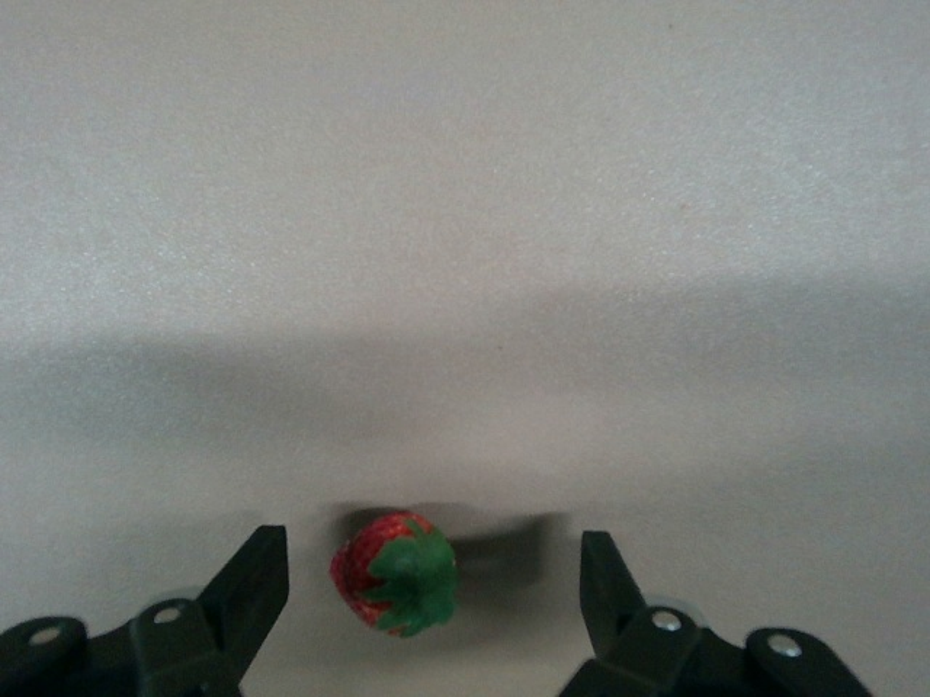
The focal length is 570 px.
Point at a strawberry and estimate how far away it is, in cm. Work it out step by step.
Location: (395, 574)
Edges: (362, 529), (439, 624)
Size in pixels = √((439 − 362)² + (624 − 529)²) = 122 px
Actual size ≈ 3.1 cm
Depth = focal length × actual size / size in pixels = 570 × 3.1 / 122 = 14.5 cm
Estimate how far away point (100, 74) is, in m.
0.152
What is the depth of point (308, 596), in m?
0.168
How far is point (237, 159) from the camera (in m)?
0.154
